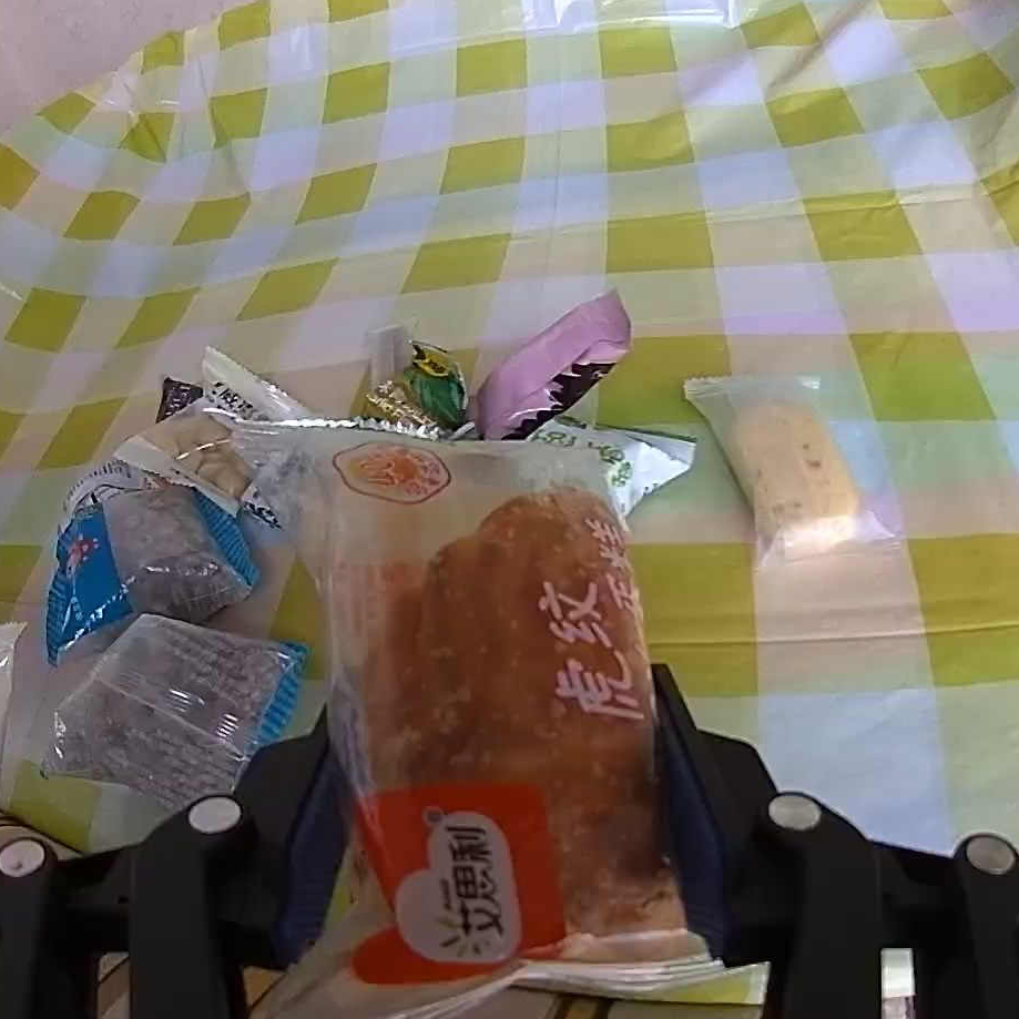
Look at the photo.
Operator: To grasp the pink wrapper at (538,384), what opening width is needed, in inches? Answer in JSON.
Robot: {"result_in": 1.1}
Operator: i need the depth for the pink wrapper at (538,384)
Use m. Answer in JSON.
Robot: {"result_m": 0.252}
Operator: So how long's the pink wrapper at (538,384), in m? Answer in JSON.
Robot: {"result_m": 0.070}
